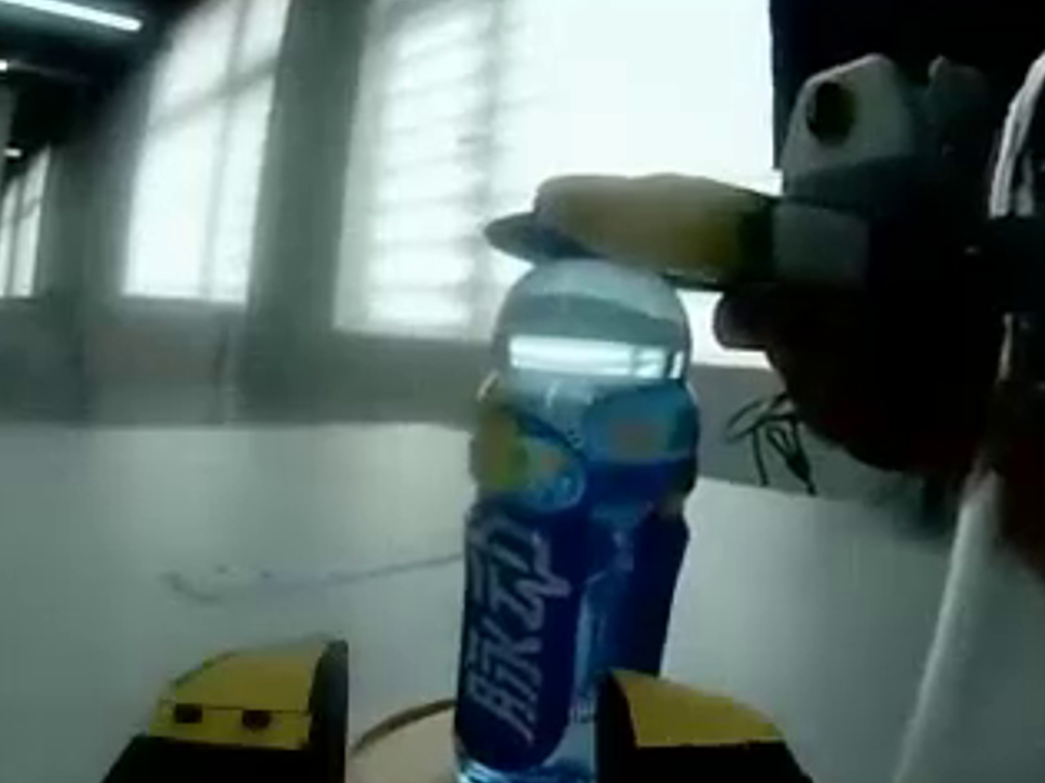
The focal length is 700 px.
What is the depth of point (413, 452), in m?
1.059
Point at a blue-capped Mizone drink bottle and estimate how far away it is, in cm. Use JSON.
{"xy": [582, 452], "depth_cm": 18.8}
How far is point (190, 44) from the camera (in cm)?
382.7
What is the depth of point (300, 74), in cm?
280.1
